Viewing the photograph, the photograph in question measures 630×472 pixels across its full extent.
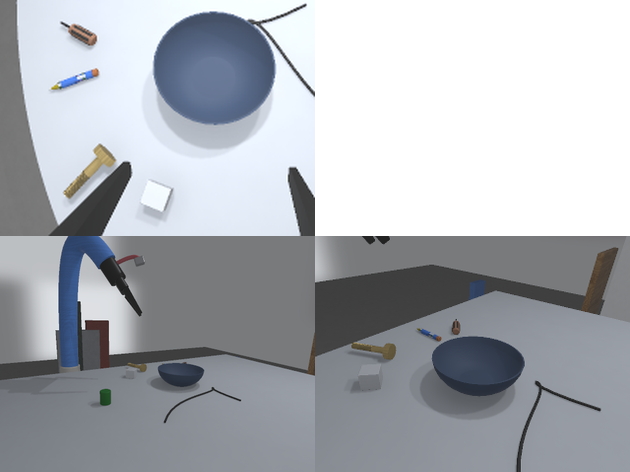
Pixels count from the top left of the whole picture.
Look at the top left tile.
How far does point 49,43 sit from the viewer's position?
53.0cm

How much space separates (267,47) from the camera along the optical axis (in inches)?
15.73

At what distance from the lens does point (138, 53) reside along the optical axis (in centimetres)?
49.3

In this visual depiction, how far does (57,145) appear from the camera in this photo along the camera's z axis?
0.481 metres

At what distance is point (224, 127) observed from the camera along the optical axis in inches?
17.37

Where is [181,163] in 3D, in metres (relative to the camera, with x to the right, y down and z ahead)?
(0.037, 0.073, 0.440)

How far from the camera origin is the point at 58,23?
0.537 metres

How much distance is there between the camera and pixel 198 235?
1.354 feet

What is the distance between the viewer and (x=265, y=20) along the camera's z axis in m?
0.464
